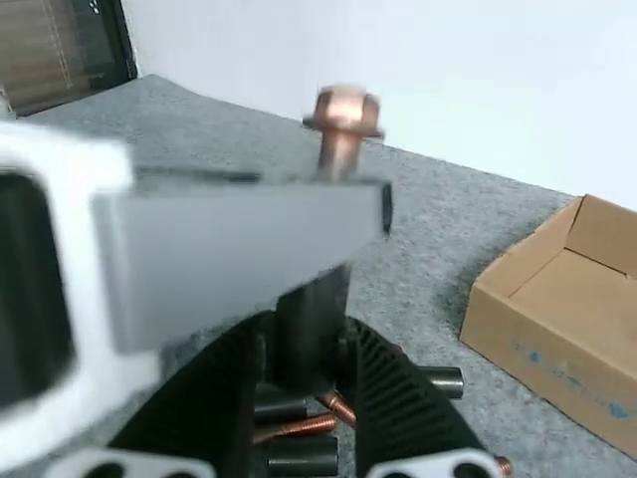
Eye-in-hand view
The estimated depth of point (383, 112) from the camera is 20.4in.
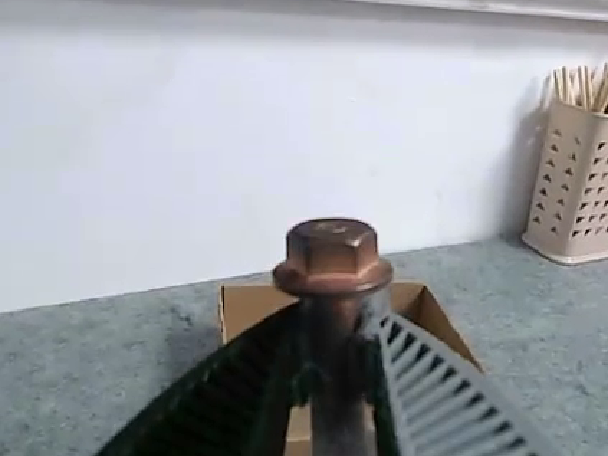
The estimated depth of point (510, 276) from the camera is 24.5in.
